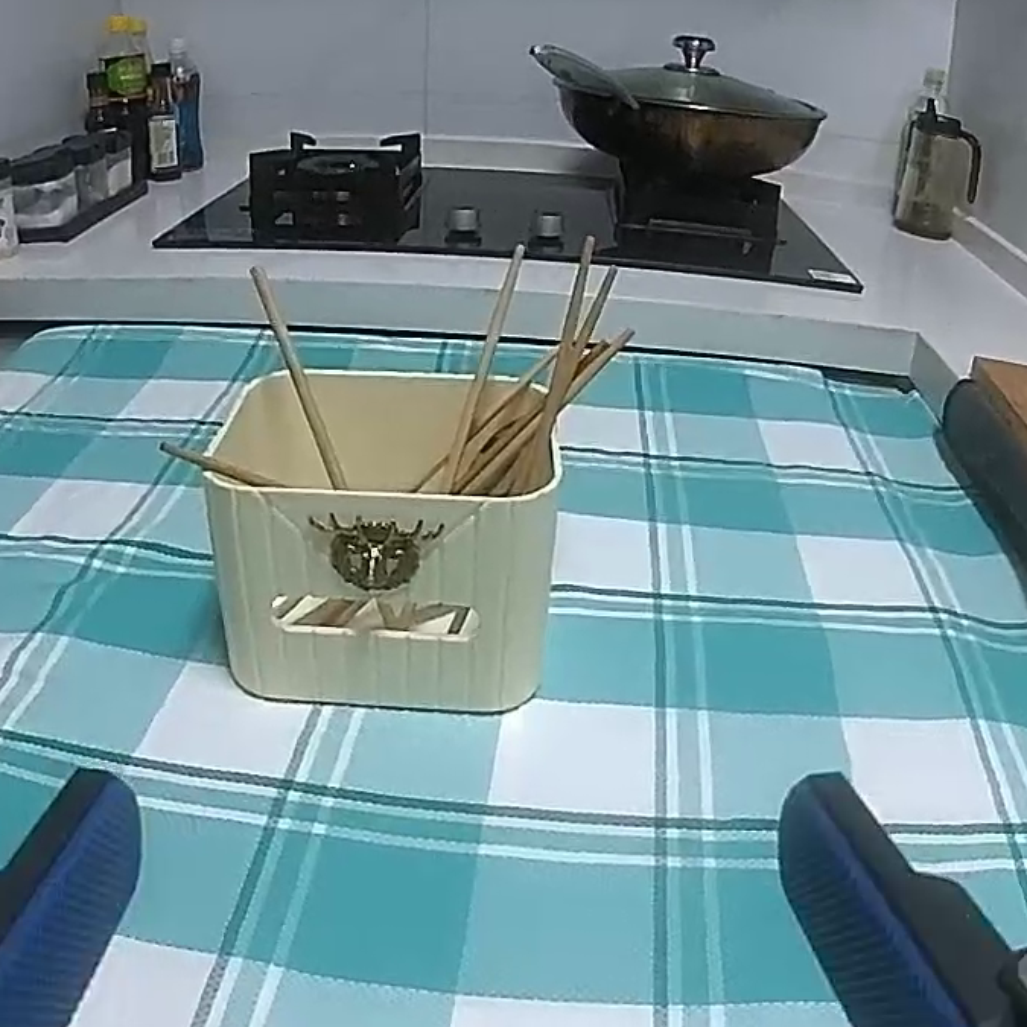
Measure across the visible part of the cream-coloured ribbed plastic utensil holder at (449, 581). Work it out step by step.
True size ≈ 15.5 cm
Edges: (210, 527), (553, 549)
Apparent size = √((553 − 210)² + (549 − 527)²) = 344 px
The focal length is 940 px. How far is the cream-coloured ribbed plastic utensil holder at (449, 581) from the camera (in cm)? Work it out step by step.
Depth = focal length × true size ÷ apparent size = 940 × 15.5 ÷ 344 = 42.4 cm
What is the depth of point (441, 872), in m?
0.378
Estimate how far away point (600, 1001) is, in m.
0.325
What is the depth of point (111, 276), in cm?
87.1
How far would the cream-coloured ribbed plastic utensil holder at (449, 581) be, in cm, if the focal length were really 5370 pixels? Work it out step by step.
Depth = focal length × true size ÷ apparent size = 5370 × 15.5 ÷ 344 = 242.0 cm
